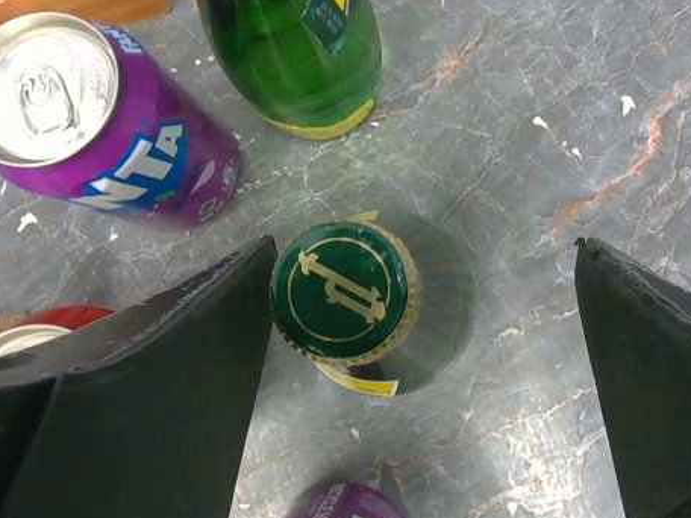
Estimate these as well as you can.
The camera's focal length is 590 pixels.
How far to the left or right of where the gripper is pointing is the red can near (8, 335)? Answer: left by 12.4 cm
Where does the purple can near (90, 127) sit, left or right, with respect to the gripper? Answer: left
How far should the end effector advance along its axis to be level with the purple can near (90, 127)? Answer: 5.6 cm
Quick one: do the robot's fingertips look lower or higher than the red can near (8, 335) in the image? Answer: higher
